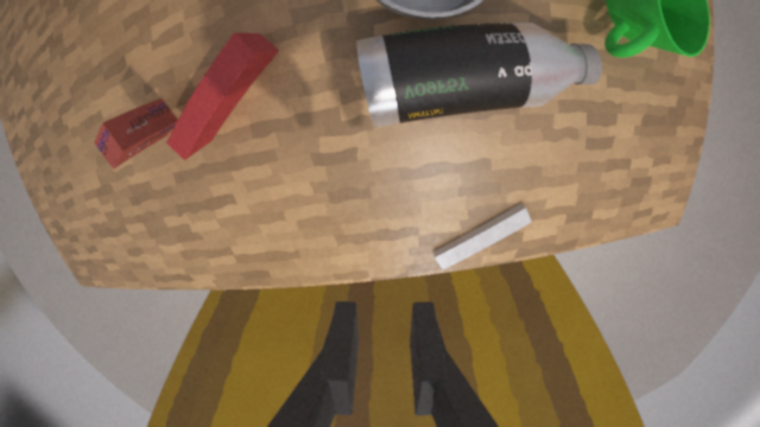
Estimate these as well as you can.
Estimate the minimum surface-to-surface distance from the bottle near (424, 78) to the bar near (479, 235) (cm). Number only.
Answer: 9.6
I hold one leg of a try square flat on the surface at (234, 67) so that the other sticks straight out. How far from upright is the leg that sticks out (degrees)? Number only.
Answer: 1
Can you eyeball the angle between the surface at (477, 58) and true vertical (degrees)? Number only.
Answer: 73
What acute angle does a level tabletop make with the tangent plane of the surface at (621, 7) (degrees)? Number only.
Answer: 86
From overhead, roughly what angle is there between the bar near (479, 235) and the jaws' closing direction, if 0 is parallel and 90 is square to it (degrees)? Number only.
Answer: 34
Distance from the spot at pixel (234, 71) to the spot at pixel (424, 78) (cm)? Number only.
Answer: 11.1
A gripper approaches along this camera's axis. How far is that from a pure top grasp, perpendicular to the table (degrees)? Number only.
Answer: 32
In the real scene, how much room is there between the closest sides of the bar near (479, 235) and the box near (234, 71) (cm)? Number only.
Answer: 21.2
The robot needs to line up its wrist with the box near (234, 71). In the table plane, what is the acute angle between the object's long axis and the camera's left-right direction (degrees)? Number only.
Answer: 43
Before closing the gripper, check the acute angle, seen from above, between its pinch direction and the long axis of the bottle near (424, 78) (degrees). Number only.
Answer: 11
